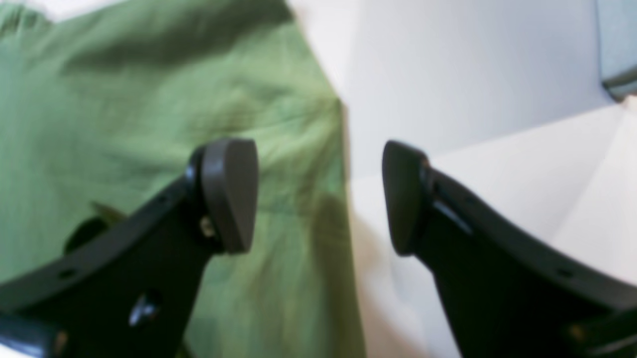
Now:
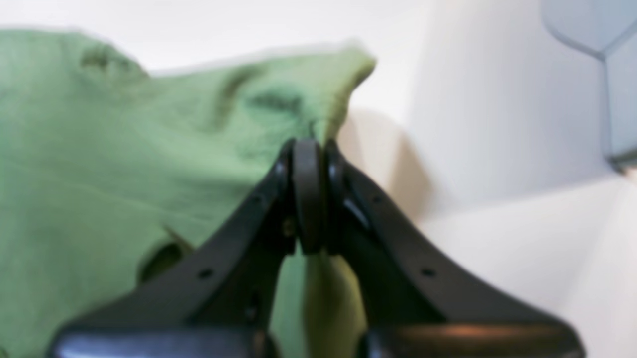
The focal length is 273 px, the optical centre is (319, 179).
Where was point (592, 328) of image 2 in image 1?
hidden
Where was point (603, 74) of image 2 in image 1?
out of view
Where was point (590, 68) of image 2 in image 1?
out of view
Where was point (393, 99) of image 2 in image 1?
[338, 37]
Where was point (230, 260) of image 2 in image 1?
on the gripper
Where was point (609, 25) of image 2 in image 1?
out of view
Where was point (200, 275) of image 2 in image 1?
on the gripper
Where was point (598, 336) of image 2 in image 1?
hidden
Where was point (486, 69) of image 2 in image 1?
out of view
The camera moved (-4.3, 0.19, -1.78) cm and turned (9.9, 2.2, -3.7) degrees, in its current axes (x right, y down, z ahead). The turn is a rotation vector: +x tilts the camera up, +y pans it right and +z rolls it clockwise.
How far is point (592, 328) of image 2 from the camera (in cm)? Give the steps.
Same point in image 1: hidden, so can't triangulate
Depth ≈ 15.7 cm
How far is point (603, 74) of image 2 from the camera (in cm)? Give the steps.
Same point in image 1: out of view, so can't triangulate
Depth ≈ 20.8 cm
